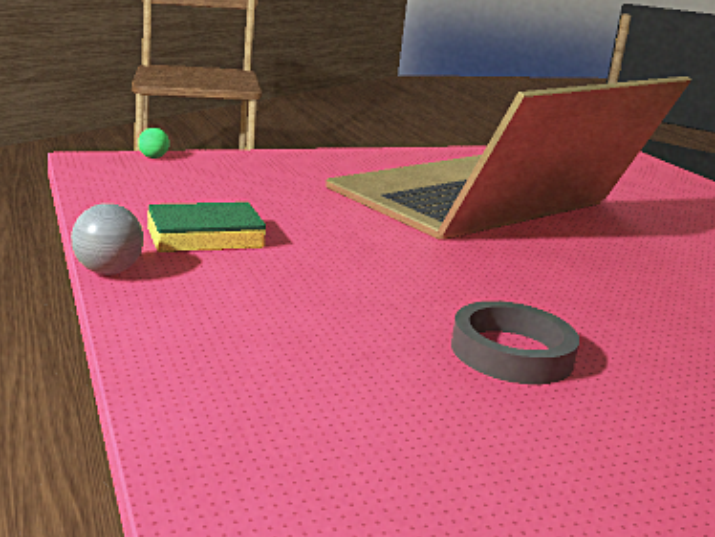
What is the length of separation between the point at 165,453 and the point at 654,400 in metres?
0.38

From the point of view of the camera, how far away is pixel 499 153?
35.20 inches

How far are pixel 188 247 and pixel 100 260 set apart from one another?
11.9cm

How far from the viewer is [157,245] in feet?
2.76

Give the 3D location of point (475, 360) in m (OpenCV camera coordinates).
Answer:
(0.092, 0.072, 0.696)

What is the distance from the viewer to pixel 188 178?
42.25 inches

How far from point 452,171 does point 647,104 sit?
0.897ft

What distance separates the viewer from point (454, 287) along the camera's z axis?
845 mm

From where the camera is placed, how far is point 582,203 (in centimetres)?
111.7

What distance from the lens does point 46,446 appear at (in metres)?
1.68

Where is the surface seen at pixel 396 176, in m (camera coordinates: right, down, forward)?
(0.051, -0.122, 1.133)

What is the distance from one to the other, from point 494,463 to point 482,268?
0.34 m

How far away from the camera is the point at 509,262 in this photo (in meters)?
0.92

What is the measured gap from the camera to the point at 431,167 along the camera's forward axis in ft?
3.91

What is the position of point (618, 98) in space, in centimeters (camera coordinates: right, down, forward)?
(28.5, -18.8, 95.8)

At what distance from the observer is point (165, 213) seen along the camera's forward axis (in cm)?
87.2
